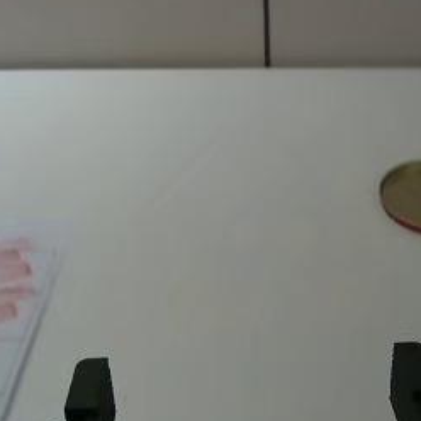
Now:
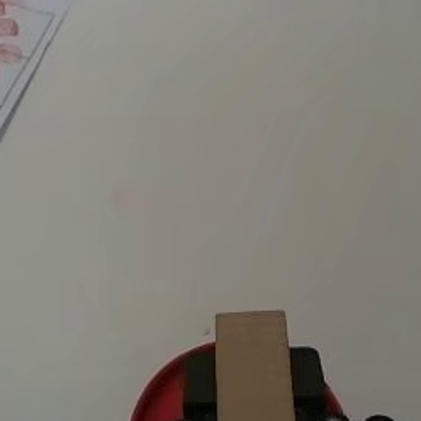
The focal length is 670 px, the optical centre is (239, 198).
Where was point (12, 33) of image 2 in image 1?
[26, 273]
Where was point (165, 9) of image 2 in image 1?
[141, 230]
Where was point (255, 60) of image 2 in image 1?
[215, 259]
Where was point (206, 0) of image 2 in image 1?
[172, 216]
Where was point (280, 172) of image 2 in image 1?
[242, 350]
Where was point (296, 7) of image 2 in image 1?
[243, 207]
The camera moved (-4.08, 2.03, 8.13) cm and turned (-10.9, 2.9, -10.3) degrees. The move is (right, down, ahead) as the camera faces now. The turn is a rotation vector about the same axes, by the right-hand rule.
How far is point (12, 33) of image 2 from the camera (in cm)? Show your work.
Match in image 1: (26, 273)
Lens distortion: small
Corrected for the turn = (26, 273) rotated by (10.9, -2.9, 10.3) degrees = (-11, 103)
Shift in y = 103 - 33 = 70 px
Pixels from centre = 103 - 198 = -95 px
Depth = (focal length · move down - pixels from centre · move ahead) / shift = (670 · 2.03 - (-95) · 8.13) / 70 = (1360.1 - (-772.35)) / 70 = 2132.45 / 70 = 30.5 cm
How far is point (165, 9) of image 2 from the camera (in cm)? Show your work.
Match in image 1: (141, 230)
Lens distortion: small
Corrected for the turn = (141, 230) rotated by (10.9, -2.9, 10.3) degrees = (112, 81)
Shift in y = 81 - 9 = 72 px
Pixels from centre = 81 - 198 = -117 px
Depth = (focal length · move down - pixels from centre · move ahead) / shift = (670 · 2.03 - (-117) · 8.13) / 72 = (1360.1 - (-951.21)) / 72 = 2311.31 / 72 = 32.1 cm
